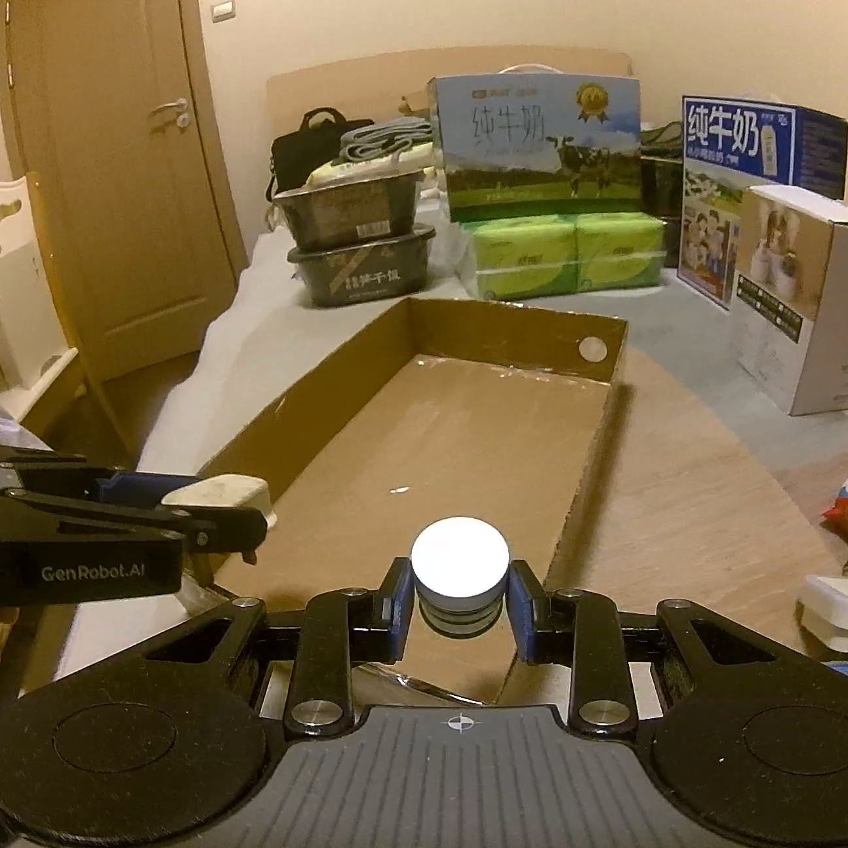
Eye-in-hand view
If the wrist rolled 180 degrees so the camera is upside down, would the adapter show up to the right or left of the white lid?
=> Right.
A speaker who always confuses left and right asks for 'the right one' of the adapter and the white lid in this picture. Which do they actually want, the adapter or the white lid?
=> The adapter.
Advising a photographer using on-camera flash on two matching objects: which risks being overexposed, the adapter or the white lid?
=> The white lid.
